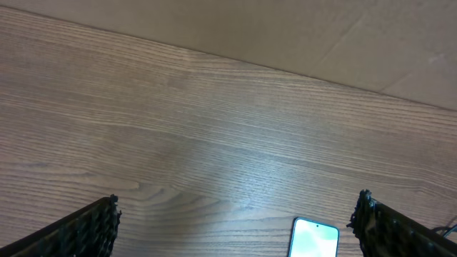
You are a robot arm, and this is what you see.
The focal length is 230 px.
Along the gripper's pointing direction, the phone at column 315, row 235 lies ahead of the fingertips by 0.19 meters.
